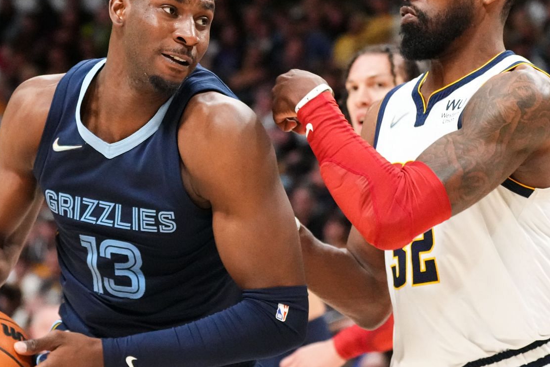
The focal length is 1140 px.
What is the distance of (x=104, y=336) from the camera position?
355 cm

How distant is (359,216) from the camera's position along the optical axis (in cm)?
336

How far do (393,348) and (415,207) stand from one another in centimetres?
65

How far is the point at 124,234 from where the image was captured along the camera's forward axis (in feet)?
11.3

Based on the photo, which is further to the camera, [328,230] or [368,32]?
[368,32]

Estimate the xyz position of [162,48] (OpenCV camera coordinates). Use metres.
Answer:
(-0.34, -0.41, 3.44)

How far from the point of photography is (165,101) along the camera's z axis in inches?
139

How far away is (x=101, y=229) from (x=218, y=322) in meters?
0.48

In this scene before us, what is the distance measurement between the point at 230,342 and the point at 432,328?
71 centimetres

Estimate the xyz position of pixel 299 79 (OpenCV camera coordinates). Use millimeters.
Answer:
(80, -338, 3690)

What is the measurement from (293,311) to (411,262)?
49 cm

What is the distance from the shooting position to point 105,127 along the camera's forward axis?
3.55m

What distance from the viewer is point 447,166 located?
3.34 metres

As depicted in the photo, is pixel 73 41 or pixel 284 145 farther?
pixel 73 41

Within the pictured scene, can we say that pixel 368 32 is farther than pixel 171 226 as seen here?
Yes

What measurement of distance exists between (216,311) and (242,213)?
387 mm

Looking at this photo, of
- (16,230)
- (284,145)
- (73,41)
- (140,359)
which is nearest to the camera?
(140,359)

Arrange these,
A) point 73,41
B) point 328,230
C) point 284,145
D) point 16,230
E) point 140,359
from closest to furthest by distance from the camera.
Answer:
point 140,359, point 16,230, point 328,230, point 284,145, point 73,41

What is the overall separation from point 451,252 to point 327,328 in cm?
197

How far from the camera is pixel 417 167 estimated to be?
3.36 m

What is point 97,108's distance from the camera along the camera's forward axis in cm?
359

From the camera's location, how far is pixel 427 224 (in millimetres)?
3321

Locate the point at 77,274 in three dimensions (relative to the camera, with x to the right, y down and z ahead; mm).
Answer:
(-631, 288, 3623)
